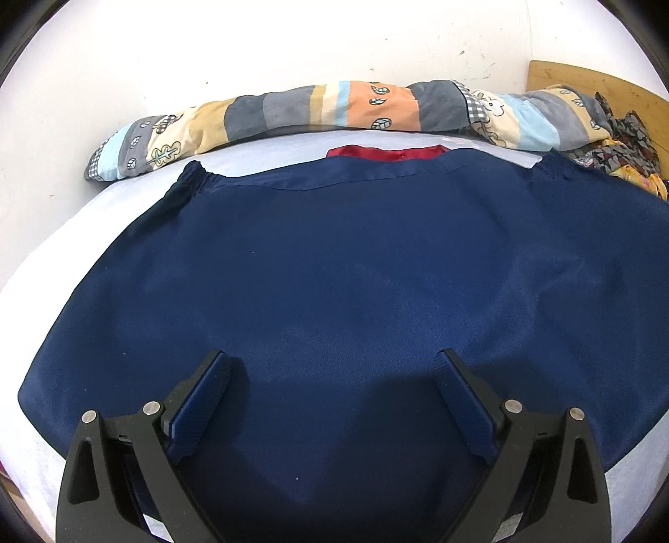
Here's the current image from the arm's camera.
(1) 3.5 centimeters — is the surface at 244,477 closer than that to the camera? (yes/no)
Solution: No
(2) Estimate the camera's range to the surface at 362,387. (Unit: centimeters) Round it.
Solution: 10 centimeters
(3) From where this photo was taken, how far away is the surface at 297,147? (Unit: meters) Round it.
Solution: 0.46 meters
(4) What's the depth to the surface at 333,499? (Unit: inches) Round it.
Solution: 3 inches
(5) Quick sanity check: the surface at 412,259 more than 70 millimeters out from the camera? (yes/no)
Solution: Yes
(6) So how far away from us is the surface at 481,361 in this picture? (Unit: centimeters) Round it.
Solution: 10 centimeters
